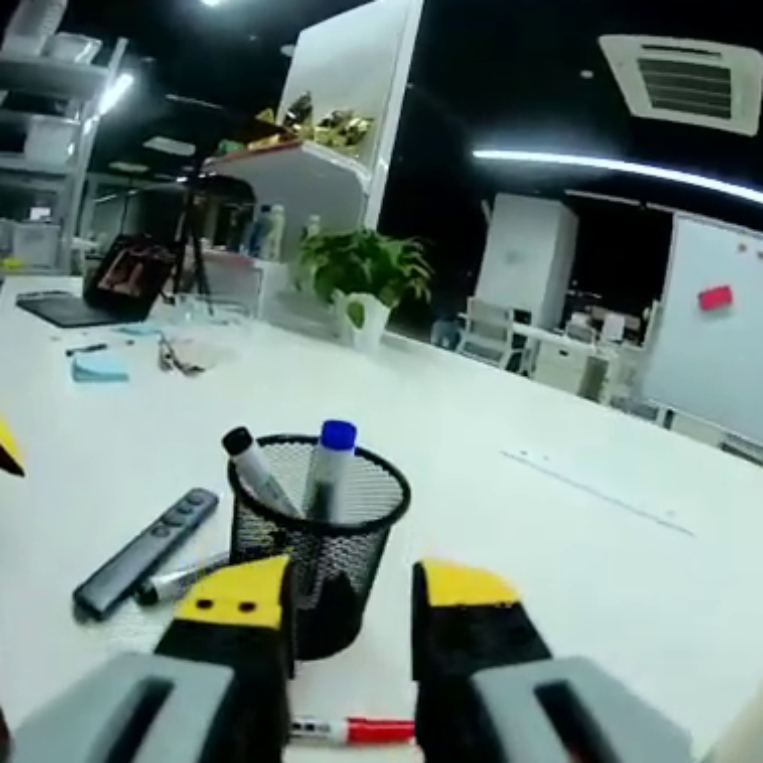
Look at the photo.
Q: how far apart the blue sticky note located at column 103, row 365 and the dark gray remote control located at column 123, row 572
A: 40 centimeters
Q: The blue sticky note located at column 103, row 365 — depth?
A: 51 centimeters
